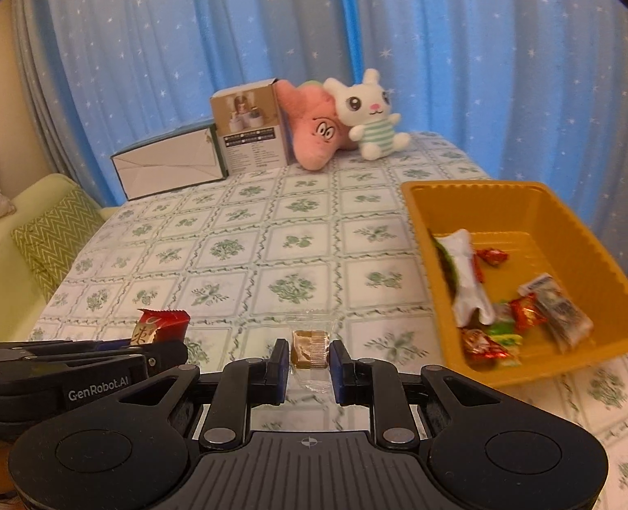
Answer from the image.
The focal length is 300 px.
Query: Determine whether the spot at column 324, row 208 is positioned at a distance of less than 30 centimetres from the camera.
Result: no
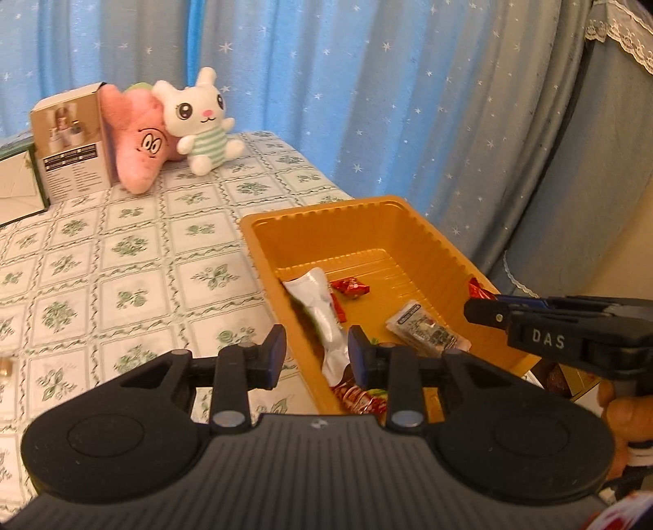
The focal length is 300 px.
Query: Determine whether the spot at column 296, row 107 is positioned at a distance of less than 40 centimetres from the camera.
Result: no
